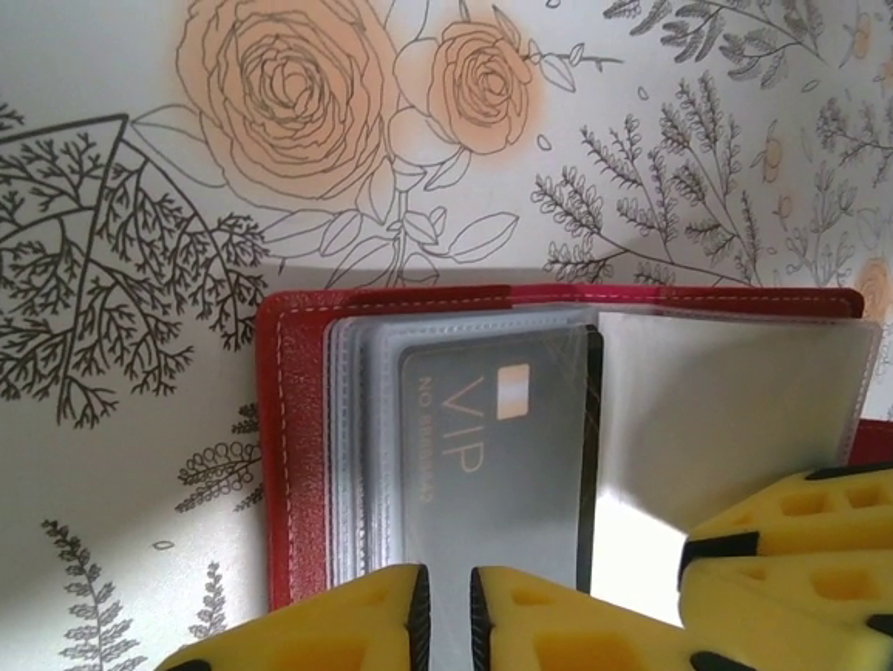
The left/right gap between the gripper fingers and the red card holder located at (292,463) measures 2.9 centimeters left.
Along the gripper's pointing direction, the grey VIP credit card located at (488,480) lies ahead of the fingertips by 3.4 centimeters.
The axial distance from the jaws to the red card holder located at (292,463) is 2.2 centimeters.
For the arm to point straight at the red card holder located at (292,463), its up/down shift in the gripper's own frame is 0.9 centimeters up.
